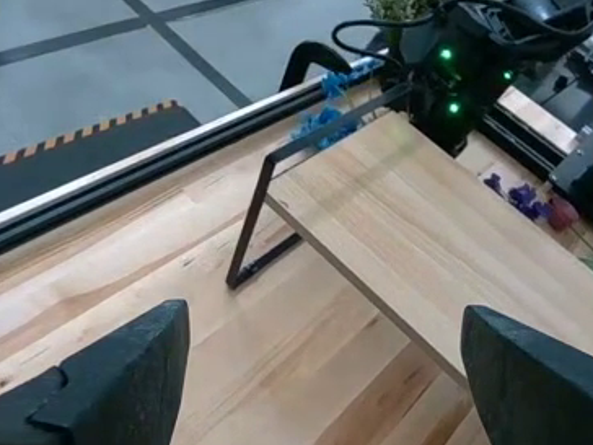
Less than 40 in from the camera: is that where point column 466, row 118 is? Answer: Yes.
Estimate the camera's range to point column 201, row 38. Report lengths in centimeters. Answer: 226
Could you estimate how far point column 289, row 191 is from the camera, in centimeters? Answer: 43
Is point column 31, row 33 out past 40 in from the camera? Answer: Yes.
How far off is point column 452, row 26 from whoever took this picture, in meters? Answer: 0.55
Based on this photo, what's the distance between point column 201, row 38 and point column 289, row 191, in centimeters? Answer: 202
